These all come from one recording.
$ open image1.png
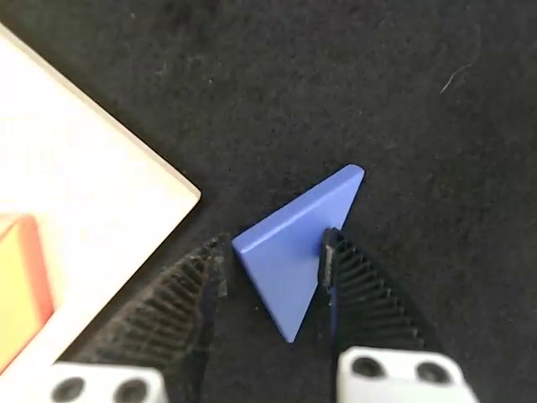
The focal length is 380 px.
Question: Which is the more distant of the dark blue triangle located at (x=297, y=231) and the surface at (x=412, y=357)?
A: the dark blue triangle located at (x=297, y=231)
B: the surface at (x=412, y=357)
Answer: A

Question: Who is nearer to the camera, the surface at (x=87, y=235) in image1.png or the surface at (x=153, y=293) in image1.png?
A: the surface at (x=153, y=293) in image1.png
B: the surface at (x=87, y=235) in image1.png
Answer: A

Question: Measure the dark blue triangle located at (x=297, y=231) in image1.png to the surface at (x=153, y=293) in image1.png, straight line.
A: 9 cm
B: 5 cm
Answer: B

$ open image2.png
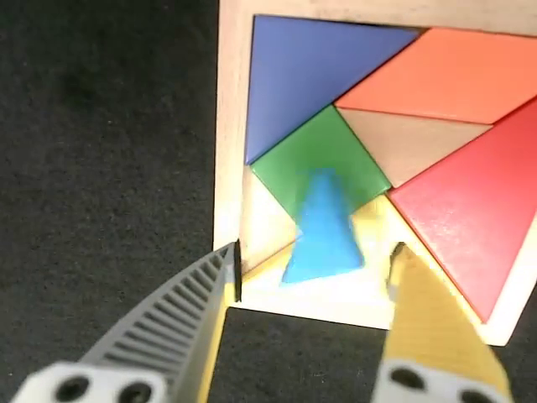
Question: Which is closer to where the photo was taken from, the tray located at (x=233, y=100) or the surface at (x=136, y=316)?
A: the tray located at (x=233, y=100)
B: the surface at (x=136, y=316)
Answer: B

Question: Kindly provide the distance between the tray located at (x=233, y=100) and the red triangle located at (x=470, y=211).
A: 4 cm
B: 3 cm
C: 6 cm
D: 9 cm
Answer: D

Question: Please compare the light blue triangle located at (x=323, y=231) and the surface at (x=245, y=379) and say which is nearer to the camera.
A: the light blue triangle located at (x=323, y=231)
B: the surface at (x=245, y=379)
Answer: A

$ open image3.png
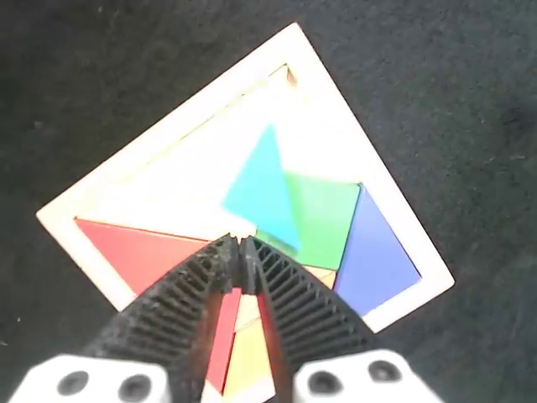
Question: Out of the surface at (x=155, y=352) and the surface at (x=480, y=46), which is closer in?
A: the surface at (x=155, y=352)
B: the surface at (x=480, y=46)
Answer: A

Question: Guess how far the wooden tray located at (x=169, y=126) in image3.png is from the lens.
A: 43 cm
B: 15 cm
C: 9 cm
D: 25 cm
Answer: B

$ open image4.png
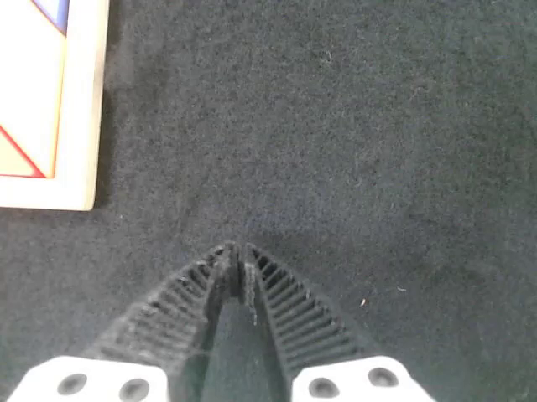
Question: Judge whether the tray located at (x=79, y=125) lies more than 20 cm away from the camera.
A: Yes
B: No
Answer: B

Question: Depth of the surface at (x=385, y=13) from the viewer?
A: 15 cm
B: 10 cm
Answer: A

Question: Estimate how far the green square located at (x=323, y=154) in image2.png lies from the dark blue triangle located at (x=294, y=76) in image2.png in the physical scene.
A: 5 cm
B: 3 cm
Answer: B

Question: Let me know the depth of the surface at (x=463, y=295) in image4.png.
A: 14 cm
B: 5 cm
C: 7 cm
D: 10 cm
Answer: A

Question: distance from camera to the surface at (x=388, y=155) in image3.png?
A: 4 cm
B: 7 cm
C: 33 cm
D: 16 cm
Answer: D

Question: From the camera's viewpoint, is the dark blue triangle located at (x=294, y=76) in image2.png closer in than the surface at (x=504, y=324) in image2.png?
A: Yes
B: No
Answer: A

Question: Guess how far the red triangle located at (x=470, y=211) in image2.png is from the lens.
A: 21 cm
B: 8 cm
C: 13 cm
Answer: C

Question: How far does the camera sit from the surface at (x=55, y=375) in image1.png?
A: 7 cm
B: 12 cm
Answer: A

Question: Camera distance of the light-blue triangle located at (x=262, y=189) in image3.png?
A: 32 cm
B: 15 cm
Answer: B

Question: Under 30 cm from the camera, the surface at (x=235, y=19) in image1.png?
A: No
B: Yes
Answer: B

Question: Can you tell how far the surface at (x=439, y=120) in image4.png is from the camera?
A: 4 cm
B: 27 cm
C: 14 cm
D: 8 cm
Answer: C

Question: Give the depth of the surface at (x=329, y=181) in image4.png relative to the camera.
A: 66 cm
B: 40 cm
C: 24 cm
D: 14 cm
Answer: D

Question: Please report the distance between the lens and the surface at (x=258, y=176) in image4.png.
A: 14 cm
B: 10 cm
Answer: A

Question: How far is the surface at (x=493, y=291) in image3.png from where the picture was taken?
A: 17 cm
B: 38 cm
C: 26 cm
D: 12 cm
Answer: A

